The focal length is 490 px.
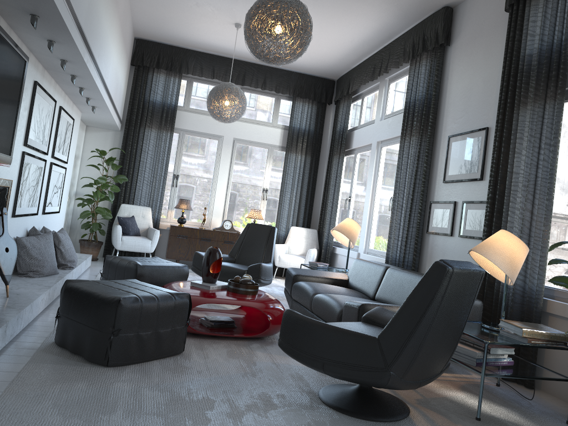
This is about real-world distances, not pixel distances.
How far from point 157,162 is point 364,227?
10.5ft

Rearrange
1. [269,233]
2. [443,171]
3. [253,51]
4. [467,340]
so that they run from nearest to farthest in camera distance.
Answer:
[467,340] < [253,51] < [443,171] < [269,233]

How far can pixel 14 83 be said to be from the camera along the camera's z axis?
3028 millimetres

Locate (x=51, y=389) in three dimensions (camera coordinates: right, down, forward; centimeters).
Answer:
(-105, 88, 222)

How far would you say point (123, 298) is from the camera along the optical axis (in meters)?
2.63

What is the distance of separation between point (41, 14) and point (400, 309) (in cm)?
256

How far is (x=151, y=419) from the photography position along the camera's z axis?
2053 mm

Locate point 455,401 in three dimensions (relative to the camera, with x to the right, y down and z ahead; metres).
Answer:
(0.98, 1.19, 2.80)

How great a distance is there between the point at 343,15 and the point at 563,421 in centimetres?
448

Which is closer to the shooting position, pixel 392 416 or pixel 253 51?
pixel 392 416

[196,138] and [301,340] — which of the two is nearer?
[301,340]

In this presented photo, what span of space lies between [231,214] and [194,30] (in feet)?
9.20

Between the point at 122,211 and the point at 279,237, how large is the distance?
2.41m

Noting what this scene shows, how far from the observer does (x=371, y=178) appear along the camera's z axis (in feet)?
21.2

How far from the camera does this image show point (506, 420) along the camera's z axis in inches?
103

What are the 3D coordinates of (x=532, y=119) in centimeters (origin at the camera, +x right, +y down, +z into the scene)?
(181, -54, 357)

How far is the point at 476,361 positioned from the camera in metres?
2.66

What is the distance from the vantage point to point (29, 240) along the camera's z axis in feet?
13.3

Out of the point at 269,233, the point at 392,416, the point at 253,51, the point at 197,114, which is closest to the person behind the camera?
the point at 392,416

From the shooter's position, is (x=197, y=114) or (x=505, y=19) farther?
(x=197, y=114)

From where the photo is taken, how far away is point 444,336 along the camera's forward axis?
2269 millimetres

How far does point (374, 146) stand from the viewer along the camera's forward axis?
653 cm

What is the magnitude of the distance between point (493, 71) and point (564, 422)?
9.30ft
